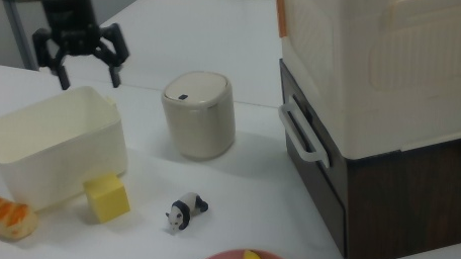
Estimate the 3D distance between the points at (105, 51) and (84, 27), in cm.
5.1
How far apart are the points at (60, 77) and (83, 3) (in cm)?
14.5
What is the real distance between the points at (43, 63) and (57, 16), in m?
0.11
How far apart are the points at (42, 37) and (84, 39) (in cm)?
7.7
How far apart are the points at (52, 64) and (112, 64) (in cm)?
10.6
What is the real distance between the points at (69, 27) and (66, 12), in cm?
2.4
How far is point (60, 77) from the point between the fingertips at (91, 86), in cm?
5.3
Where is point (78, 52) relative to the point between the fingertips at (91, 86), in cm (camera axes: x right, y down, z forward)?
-1.2, -5.2, -4.3
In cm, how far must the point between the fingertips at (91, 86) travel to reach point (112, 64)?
7.0
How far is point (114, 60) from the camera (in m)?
0.99
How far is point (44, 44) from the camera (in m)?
0.99
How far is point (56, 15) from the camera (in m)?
0.93
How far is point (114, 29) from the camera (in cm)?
96.4
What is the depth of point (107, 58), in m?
0.98
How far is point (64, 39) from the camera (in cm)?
97.1
